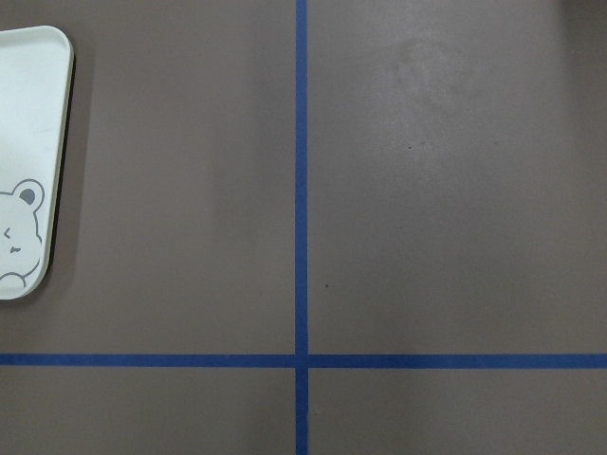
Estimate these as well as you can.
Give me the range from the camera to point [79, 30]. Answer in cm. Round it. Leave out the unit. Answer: 44
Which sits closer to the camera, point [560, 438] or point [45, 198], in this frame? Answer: point [560, 438]
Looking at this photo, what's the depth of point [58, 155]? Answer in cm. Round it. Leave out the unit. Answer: 41
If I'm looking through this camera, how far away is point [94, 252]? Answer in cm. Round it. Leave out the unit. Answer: 39
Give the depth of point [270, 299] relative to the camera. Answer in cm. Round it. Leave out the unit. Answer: 35
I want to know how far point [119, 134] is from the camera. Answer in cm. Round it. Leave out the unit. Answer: 41
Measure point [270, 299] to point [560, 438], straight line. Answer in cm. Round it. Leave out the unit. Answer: 23
